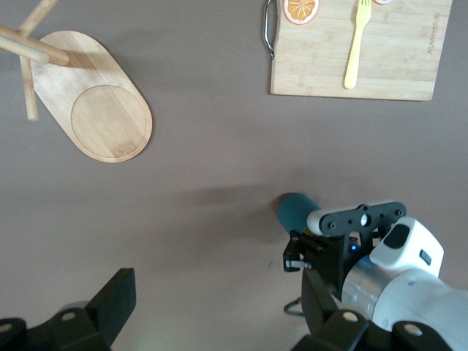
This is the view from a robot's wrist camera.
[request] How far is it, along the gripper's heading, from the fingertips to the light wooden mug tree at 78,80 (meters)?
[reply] 0.299 meters
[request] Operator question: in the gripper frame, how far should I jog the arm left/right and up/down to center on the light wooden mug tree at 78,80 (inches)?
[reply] 9.5 inches to the left, 7.5 inches up
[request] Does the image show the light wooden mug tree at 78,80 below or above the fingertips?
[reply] above
